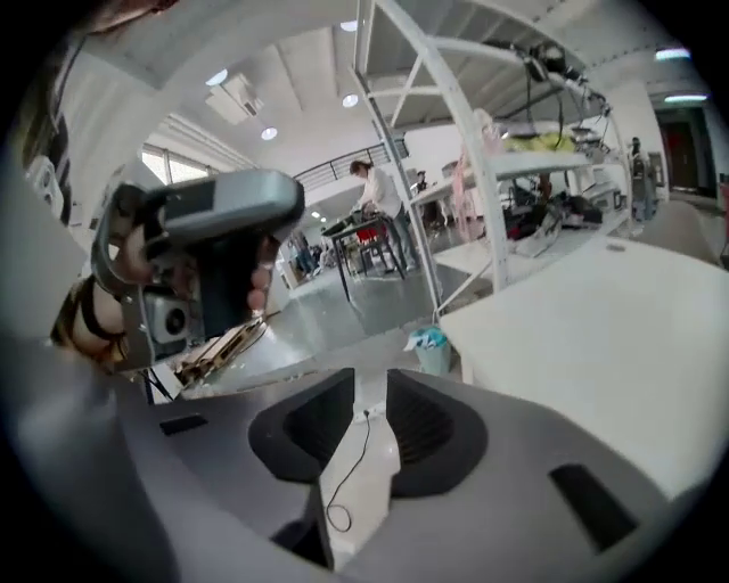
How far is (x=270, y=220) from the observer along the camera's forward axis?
89 millimetres

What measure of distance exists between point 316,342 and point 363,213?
1.51m

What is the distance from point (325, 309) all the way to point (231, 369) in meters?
1.19

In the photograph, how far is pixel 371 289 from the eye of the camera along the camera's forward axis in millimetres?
2016

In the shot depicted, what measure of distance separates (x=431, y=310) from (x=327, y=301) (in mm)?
1452

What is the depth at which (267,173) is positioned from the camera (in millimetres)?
78

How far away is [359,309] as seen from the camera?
5.358ft

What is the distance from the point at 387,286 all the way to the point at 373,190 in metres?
1.15

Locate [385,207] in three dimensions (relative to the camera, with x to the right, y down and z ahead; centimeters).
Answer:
(19.5, -92.4, 197.2)

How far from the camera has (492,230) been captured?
0.40 metres

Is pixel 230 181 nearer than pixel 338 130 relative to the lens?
Yes

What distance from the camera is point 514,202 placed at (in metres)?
2.52

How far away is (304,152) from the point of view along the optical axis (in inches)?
202.57

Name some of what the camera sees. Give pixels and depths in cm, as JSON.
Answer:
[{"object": "teal bin", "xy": [432, 347], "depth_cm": 85.7}]

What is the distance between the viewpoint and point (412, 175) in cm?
591.5

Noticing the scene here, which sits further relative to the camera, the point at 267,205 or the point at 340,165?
the point at 340,165

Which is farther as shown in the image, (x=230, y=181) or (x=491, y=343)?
(x=491, y=343)

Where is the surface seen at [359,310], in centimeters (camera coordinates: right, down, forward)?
(-9.6, 25.3, 161.8)
